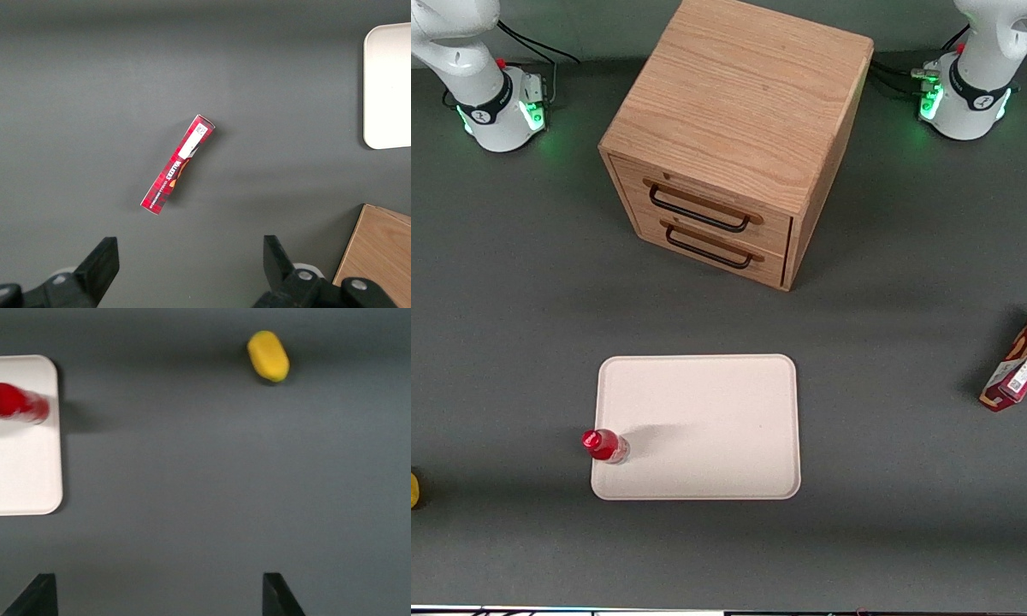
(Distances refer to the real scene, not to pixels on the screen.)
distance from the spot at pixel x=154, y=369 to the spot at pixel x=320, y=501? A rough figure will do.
Roughly 14 inches

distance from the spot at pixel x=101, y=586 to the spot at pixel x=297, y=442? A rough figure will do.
Roughly 16 inches

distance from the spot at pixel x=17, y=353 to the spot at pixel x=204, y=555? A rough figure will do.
Roughly 18 inches

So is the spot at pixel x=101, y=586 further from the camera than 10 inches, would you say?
Yes

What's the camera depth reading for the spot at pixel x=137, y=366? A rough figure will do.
Roughly 23 inches

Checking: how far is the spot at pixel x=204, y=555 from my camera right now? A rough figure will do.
Roughly 24 inches

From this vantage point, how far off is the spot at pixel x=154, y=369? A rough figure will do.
Roughly 23 inches

